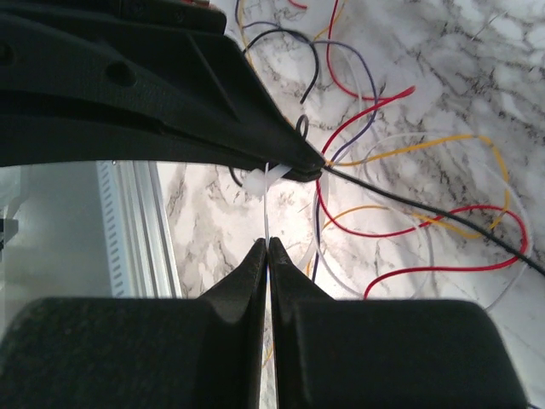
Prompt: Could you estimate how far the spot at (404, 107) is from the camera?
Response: Its depth is about 223 mm.

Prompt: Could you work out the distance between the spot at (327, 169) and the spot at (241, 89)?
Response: Looks like 120 mm.

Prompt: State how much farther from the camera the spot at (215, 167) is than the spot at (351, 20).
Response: The spot at (215, 167) is 67 mm farther back.

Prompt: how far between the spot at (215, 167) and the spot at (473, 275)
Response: Best guess: 230 mm.

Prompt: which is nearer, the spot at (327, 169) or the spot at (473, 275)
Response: The spot at (473, 275), I think.

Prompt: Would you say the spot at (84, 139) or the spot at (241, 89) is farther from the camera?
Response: The spot at (241, 89), I'd say.

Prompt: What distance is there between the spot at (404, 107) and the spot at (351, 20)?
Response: approx 88 mm

